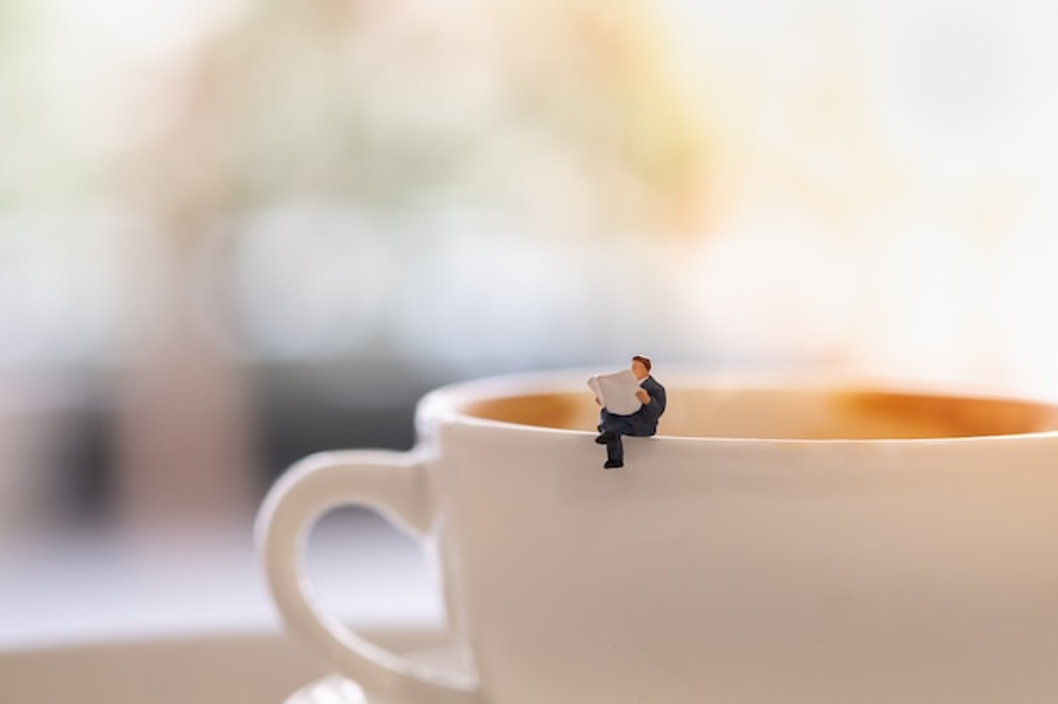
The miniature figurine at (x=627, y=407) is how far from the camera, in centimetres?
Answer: 23.4
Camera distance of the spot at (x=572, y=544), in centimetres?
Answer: 23.8
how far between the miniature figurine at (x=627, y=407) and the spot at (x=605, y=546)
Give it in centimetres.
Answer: 1.8
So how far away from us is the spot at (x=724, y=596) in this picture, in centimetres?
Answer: 22.8
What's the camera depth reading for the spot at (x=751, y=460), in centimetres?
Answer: 22.6
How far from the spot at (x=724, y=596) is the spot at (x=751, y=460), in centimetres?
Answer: 1.8
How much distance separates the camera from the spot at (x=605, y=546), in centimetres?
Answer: 23.4
